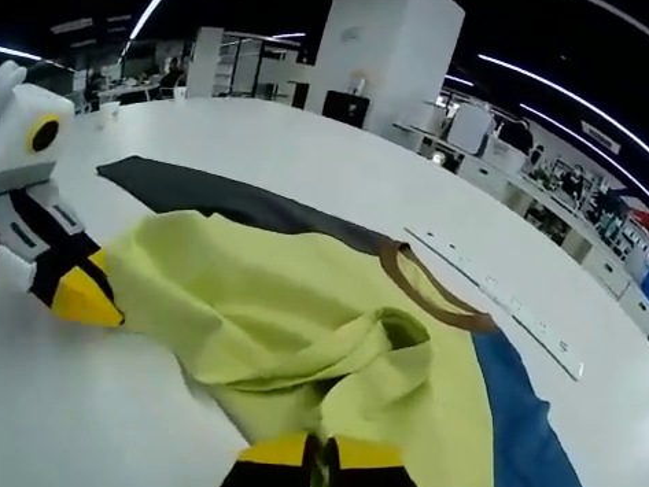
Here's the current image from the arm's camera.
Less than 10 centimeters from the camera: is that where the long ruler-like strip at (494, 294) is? No
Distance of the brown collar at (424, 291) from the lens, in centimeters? About 25.4 centimeters
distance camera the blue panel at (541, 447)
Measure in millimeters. About 130 millimeters
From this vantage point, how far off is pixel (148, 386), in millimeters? About 126 millimeters
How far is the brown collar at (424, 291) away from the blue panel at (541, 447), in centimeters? About 17.6 centimeters
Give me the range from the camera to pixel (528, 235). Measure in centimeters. About 60.8 centimeters
